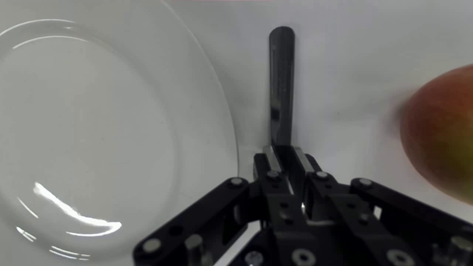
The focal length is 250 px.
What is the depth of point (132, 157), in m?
0.187
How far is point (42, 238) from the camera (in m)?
0.212
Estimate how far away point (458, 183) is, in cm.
10.9
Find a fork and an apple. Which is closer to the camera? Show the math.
Fork: pixel (281, 85), depth ~ 16.4 cm
Apple: pixel (443, 133), depth ~ 10.9 cm
Comparison: 10.9 < 16.4
Closer to the camera: apple
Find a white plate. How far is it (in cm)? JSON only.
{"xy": [111, 121], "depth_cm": 18.4}
